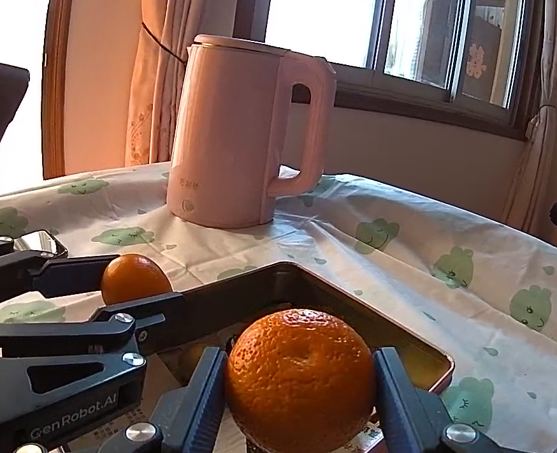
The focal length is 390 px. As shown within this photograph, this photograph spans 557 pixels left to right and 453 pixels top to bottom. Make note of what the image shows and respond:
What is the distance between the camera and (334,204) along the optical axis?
1.554ft

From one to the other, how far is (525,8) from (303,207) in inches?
87.39

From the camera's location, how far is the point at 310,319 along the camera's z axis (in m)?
0.11

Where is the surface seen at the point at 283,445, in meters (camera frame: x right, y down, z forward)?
(0.001, 0.059, 0.095)

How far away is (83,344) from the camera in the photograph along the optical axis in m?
0.12

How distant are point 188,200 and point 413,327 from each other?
286mm

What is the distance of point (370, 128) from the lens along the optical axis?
1440mm

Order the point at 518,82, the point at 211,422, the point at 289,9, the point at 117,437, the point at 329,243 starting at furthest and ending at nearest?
the point at 518,82
the point at 289,9
the point at 329,243
the point at 211,422
the point at 117,437

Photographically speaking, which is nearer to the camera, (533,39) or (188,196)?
(188,196)

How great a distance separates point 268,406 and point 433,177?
70.24 inches

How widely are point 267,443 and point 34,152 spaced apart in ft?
3.81

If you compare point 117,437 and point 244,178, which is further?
point 244,178

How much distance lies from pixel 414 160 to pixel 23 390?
5.571 feet

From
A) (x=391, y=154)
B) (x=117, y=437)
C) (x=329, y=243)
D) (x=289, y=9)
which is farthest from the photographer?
(x=391, y=154)

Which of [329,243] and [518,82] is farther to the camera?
[518,82]

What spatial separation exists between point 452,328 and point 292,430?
258mm

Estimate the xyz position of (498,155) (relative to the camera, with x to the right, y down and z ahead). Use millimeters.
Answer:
(1210, -411, 1901)

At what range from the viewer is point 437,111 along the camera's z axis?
61.53 inches

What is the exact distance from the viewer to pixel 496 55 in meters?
1.81

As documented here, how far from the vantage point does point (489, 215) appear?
2.05 meters

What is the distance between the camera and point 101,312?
0.459 feet

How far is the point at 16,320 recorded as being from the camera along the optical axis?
0.793 ft

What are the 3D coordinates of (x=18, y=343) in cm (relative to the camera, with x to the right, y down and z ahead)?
(-8.4, 3.5, 10.1)
